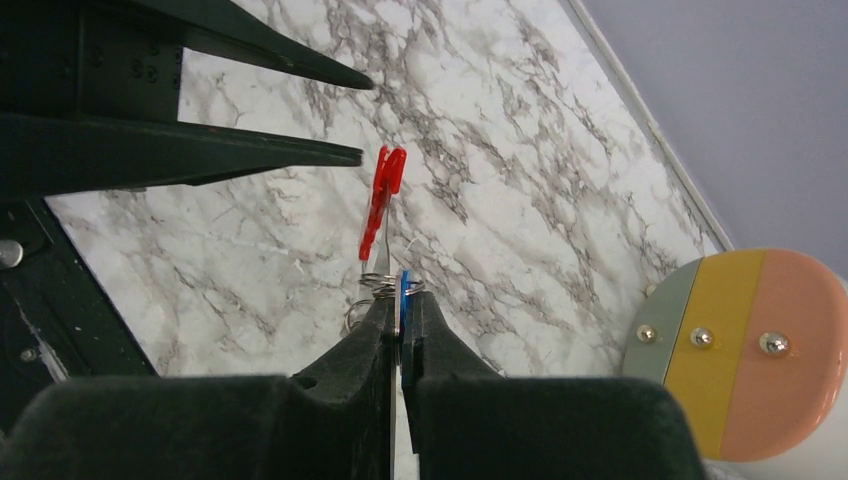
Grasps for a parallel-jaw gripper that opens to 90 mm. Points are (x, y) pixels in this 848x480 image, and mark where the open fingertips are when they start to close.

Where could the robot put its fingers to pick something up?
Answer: [[358, 156], [412, 176]]

